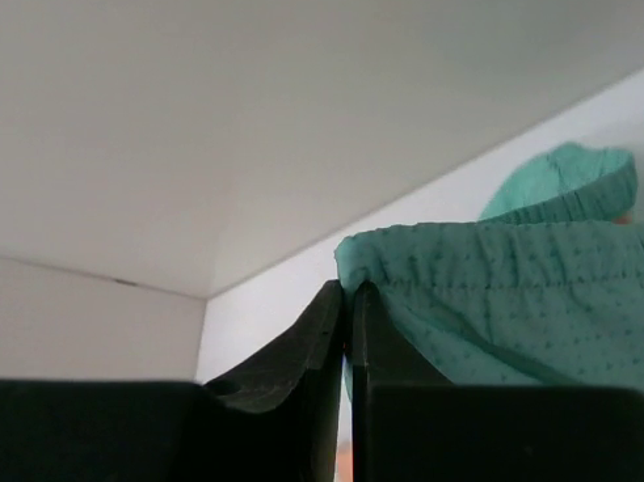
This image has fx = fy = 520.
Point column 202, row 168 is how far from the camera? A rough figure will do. 569 millimetres
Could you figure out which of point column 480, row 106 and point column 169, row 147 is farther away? point column 169, row 147
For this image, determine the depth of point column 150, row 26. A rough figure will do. 380 millimetres
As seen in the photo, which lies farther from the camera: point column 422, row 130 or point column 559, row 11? point column 422, row 130
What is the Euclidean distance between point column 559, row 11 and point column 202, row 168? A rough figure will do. 382 millimetres
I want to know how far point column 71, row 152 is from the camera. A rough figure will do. 557 millimetres
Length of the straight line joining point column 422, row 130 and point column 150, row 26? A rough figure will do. 245 millimetres
